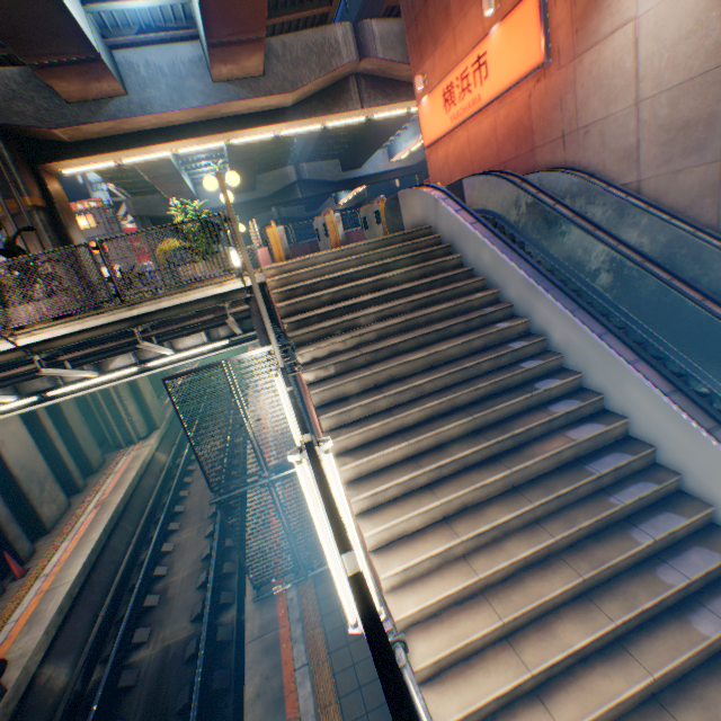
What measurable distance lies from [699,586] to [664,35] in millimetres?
9345

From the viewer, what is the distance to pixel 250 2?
36.2ft

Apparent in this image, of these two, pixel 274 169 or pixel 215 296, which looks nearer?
pixel 215 296

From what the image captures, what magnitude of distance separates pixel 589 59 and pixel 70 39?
46.8 ft

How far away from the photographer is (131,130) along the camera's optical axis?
15.2 metres

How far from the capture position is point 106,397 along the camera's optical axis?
16.8m

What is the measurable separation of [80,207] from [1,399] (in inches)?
1780

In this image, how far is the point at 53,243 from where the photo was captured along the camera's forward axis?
49.2 feet

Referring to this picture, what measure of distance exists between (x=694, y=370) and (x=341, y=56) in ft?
59.0

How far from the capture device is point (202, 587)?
962cm

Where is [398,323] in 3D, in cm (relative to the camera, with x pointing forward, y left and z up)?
(642, -67, 65)

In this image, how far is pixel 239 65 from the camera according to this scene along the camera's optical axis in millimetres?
14164

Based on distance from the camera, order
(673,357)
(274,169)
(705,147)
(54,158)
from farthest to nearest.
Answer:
(274,169)
(54,158)
(705,147)
(673,357)

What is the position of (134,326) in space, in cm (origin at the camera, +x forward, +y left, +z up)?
(769, 482, 73)

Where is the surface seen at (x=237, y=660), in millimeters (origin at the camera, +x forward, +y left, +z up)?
(7668, 2624, -6386)

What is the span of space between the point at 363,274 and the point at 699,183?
22.2 ft

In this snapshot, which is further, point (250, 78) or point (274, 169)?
point (274, 169)

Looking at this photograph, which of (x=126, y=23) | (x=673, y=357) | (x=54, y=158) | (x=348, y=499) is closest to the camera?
(x=348, y=499)

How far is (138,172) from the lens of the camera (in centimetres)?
2692

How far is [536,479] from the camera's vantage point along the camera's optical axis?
186 inches

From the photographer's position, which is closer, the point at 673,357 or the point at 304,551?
the point at 673,357

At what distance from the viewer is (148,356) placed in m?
9.55

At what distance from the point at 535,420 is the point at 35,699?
1092 centimetres
